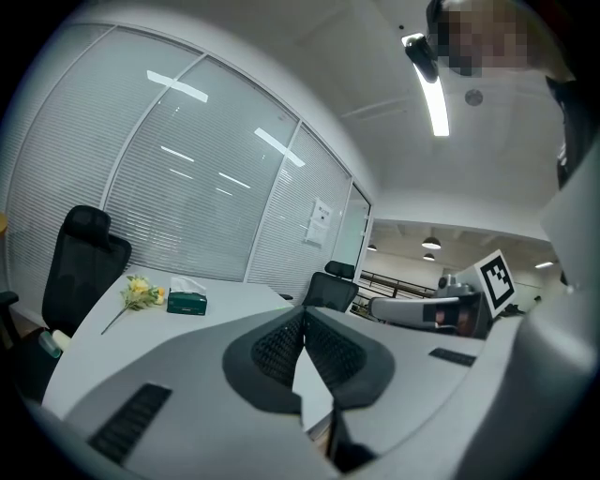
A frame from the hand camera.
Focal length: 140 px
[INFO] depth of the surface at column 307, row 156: 137cm.
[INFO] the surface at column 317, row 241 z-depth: 161cm.
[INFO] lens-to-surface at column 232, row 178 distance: 92cm.
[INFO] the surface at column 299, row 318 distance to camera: 10cm.
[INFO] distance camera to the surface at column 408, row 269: 453cm.
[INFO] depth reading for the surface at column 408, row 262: 461cm.
